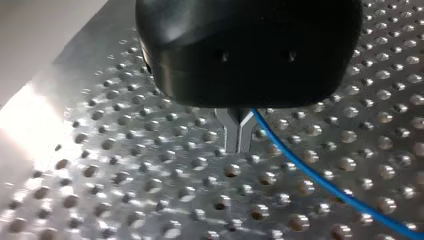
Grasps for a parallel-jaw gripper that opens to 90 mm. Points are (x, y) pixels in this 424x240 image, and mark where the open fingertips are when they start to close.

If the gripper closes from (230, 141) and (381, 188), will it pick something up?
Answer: Yes

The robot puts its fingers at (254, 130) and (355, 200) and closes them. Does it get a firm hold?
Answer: Yes

